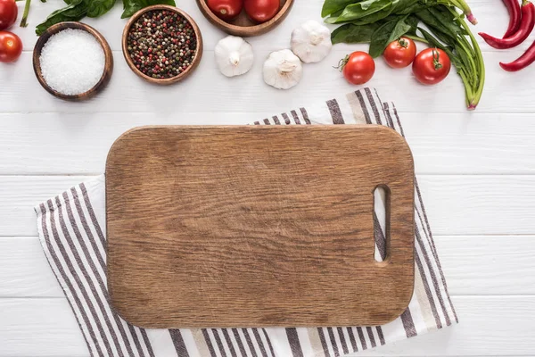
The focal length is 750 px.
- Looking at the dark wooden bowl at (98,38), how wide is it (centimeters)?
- 9.6 centimetres.
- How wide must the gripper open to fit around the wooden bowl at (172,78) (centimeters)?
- 9.4 centimetres.
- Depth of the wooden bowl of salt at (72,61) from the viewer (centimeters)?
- 86.4 centimetres.
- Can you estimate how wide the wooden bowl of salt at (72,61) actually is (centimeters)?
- 9.5 centimetres.
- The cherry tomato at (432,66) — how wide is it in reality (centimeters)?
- 4.5 centimetres.
